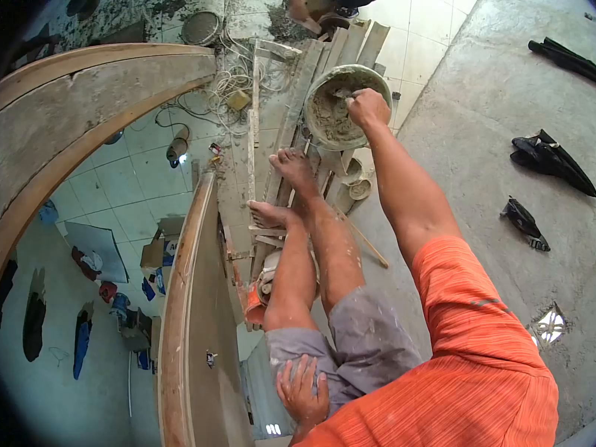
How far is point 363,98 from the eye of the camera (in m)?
0.414

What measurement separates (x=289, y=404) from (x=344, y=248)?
1.231 ft

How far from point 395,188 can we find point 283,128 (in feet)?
1.535

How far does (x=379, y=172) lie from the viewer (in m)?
0.358

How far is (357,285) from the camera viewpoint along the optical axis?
0.436m

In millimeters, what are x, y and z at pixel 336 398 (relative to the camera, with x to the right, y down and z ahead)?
(74, 377, 382)

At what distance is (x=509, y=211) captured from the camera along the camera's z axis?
2.847 feet

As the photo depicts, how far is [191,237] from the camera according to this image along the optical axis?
1220 millimetres

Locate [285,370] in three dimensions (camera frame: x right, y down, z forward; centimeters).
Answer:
(-3.3, 31.1, 41.7)

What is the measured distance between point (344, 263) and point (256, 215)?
1.466 feet

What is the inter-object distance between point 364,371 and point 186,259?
1022 mm

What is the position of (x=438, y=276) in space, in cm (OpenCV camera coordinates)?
(14.3, 5.5, 19.9)

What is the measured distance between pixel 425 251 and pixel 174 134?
188.4 centimetres

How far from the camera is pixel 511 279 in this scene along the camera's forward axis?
2.724 ft

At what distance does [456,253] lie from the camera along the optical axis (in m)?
0.200

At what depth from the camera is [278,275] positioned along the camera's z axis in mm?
624

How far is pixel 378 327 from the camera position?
1.261ft

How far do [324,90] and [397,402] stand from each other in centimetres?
68.4
